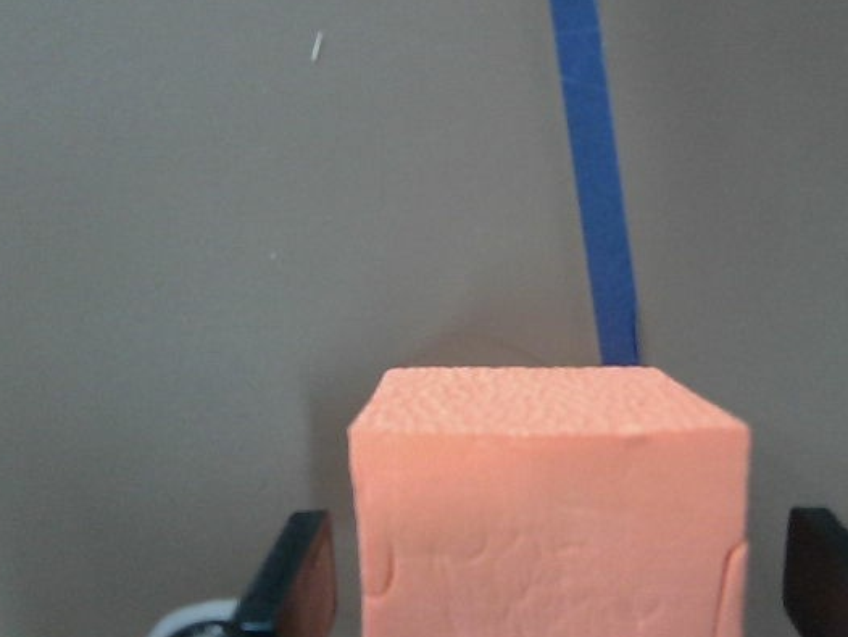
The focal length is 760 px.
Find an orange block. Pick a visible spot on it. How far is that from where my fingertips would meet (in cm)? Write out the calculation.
Where the fingertips would meet: at (557, 532), depth ≈ 15.9 cm
Orange block: at (552, 512), depth ≈ 11.0 cm
Ahead = object depth − fingertip depth = 11.0 − 15.9 = -4.9 cm
Right of the fingertips ≈ -0.4 cm
Down from the fingertips ≈ -1.5 cm
Total distance = √(ahead² + right² + down²) = √((-4.9)² + (-0.4)² + (-1.5)²) = 5.1 cm
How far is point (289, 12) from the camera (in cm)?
16.0
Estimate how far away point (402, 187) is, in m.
0.166
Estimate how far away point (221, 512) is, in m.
0.173
